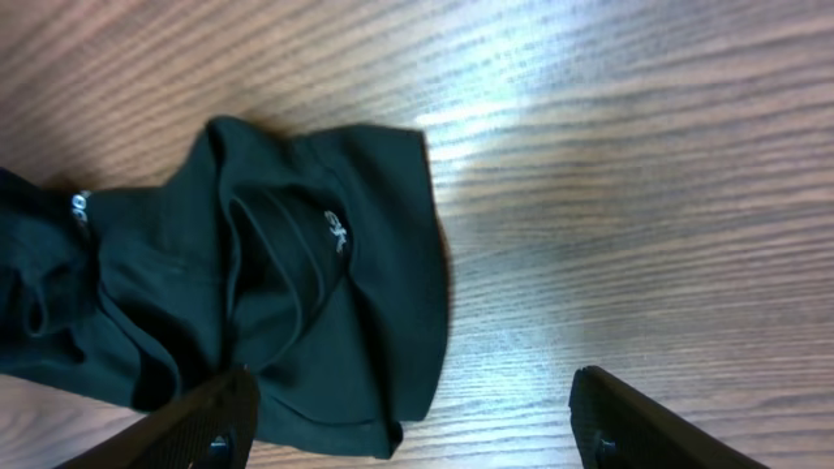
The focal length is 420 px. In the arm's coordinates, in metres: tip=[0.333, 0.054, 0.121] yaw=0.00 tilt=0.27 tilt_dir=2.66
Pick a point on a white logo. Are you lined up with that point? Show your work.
White logo: at (336, 228)
Where the gripper would land: (475, 226)
Gap right in the picture ≈ -0.065 m
Gap up in the picture ≈ 0.001 m
Picture right, in the arm's axes = (cos(yaw), sin(yaw)) = (cos(0.00), sin(0.00)) = (1.000, 0.000)
Picture up, in the arm's axes = (-sin(yaw), cos(yaw)) = (0.000, 1.000)
Move = gap right × picture right + gap up × picture up = -0.065 × (1.000, 0.000) + 0.001 × (0.000, 1.000) = (-0.065, 0.001) m
New position = tip + move = (0.333, 0.054) + (-0.065, 0.001) = (0.268, 0.055) m
Distance to move = √((-0.065)² + 0.001²) = 0.065 m
Lined up (within 0.02 m)? 0.065 ≥ 0.02, so no
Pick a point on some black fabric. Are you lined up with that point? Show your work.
Black fabric: at (248, 278)
Where the gripper would land: (475, 226)
Gap right in the picture ≈ -0.118 m
Gap up in the picture ≈ -0.030 m
Picture right, in the arm's axes = (cos(yaw), sin(yaw)) = (cos(0.00), sin(0.00)) = (1.000, 0.000)
Picture up, in the arm's axes = (-sin(yaw), cos(yaw)) = (0.000, 1.000)
Move = gap right × picture right + gap up × picture up = -0.118 × (1.000, 0.000) + (-0.030) × (0.000, 1.000) = (-0.118, -0.030) m
New position = tip + move = (0.333, 0.054) + (-0.118, -0.030) = (0.215, 0.024) m
Distance to move = √((-0.118)² + (-0.030)²) = 0.122 m
Lined up (within 0.02 m)? 0.122 ≥ 0.02, so no
